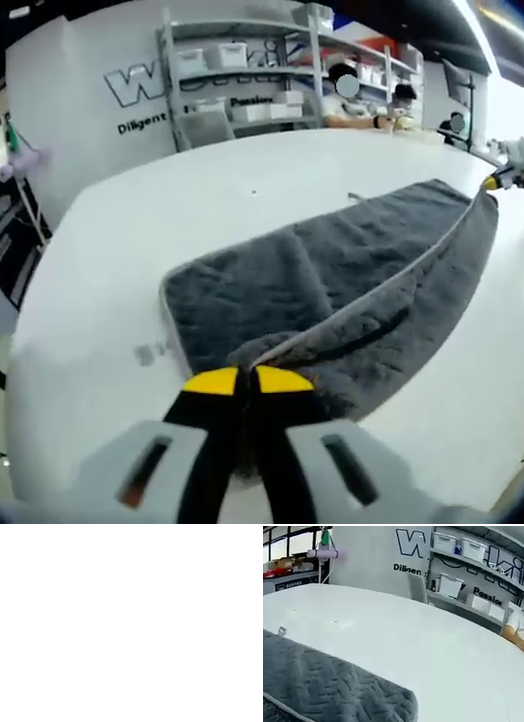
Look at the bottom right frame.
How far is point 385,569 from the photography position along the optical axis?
2599 millimetres

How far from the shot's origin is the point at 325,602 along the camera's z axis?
644 mm

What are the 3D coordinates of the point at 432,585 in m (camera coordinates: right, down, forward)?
(0.555, -0.563, 2.200)

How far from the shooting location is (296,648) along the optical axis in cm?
28.2

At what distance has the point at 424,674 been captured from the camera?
0.980ft

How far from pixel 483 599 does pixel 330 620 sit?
1927 millimetres

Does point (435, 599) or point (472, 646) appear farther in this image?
point (435, 599)

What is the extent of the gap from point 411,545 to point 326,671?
8.464 feet

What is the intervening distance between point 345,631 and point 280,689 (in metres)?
0.241

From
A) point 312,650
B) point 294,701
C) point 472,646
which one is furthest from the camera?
point 472,646

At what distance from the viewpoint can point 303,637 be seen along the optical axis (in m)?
0.344

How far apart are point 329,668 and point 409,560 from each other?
8.269 feet

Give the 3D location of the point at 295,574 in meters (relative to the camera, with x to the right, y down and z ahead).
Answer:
(-1.400, -0.862, 2.082)

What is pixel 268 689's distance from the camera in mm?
170

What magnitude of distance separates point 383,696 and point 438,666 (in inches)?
6.58

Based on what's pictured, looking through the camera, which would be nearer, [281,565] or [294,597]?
[294,597]

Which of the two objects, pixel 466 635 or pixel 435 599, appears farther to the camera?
pixel 435 599

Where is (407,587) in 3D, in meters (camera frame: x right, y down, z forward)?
(0.237, -0.598, 2.594)

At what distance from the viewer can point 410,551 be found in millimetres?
2421

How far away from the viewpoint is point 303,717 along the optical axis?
0.143 metres

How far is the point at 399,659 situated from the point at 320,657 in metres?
0.158

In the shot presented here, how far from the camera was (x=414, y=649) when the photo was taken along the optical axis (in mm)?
383

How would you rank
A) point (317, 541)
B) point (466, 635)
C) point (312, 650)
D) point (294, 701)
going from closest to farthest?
point (294, 701) → point (312, 650) → point (466, 635) → point (317, 541)
